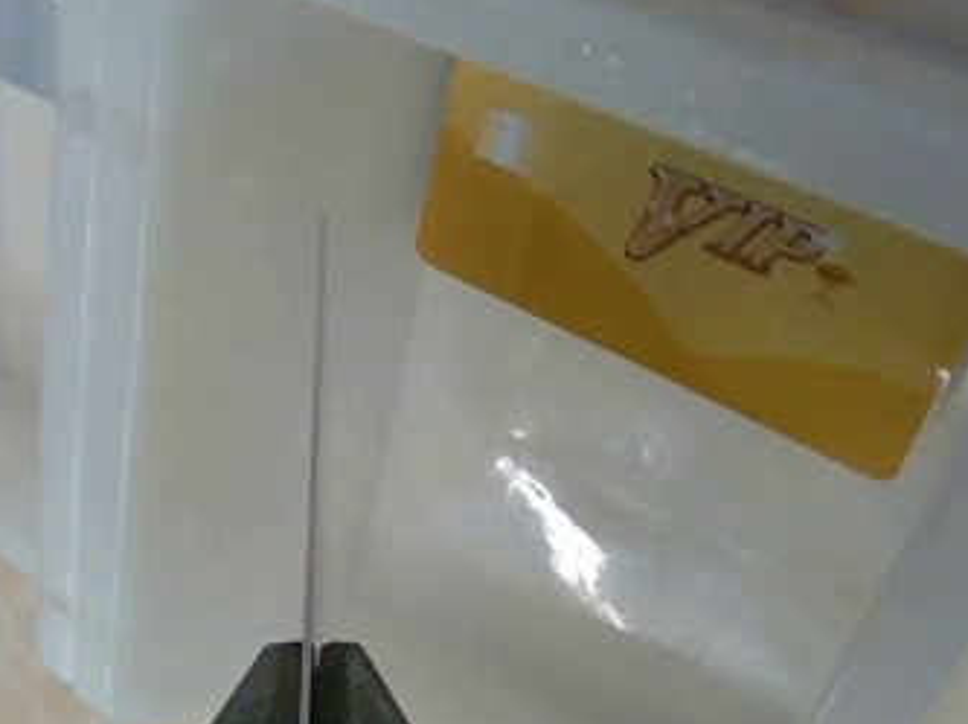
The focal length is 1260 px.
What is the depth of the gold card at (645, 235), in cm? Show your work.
Real span ≈ 8.6 cm
Endpoints: (440, 137), (949, 380)
Span in the image = √((949 − 440)² + (380 − 137)²) = 564 px
Distance from the camera = focal length × real span / span in the image = 1260 × 8.6 / 564 = 19.2 cm
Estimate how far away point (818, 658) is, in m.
0.223
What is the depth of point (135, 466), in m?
0.197
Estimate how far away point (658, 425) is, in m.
0.224
